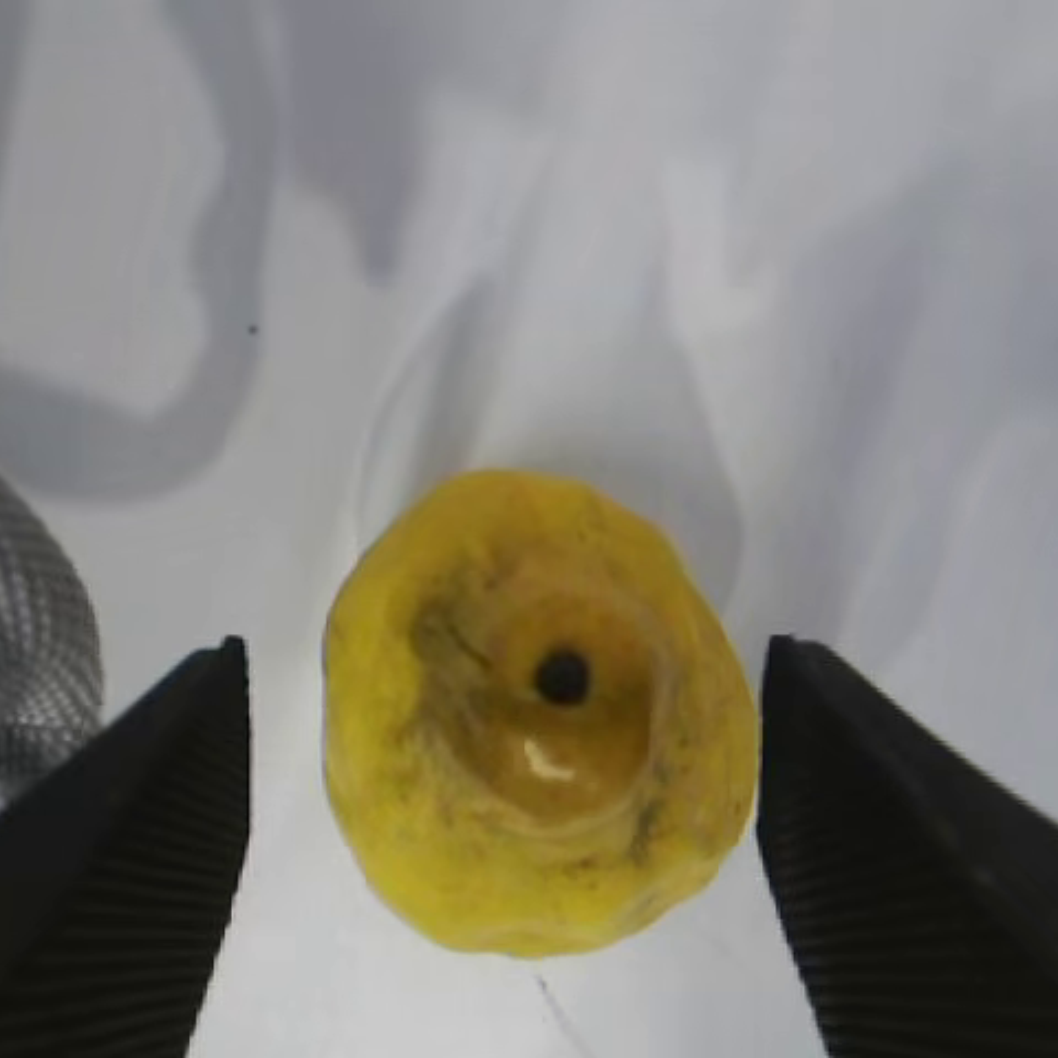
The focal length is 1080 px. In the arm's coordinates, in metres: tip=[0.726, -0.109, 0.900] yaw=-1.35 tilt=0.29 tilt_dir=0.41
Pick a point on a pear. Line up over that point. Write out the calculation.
Pear: at (541, 706)
Going straight down, the gripper lands at: (504, 684)
Error right in the image ≈ 0.004 m
Error up in the image ≈ -0.003 m
Image right, in the arm's axes = (cos(yaw), sin(yaw)) = (cos(-1.35), sin(-1.35)) = (0.219, -0.976)
Image up, in the arm's axes = (-sin(yaw), cos(yaw)) = (0.976, 0.219)
Move = error right × image right + error up × image up = 0.004 × (0.219, -0.976) + (-0.003) × (0.976, 0.219) = (-0.002, -0.005) m
Goal = tip + move = (0.726, -0.109) + (-0.002, -0.005) = (0.724, -0.114) m
Length of the move = √((-0.002)² + (-0.005)²) = 0.005 m
Lined up before moving (within 0.02 m)? 0.005 < 0.02, so yes
